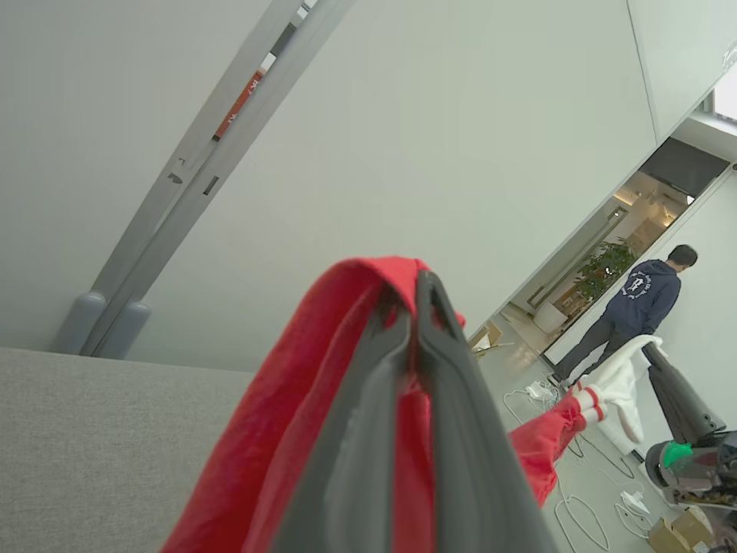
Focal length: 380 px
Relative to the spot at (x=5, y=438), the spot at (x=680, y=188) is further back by 299.1cm.
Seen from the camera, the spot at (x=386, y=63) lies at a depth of 58.5cm.
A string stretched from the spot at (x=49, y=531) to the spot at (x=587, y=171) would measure 119.7cm.
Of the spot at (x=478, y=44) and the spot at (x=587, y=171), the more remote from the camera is the spot at (x=587, y=171).
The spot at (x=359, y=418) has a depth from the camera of 6.4cm.
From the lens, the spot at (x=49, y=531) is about 25.8cm away.
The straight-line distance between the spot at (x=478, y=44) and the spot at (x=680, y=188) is 386.2cm.
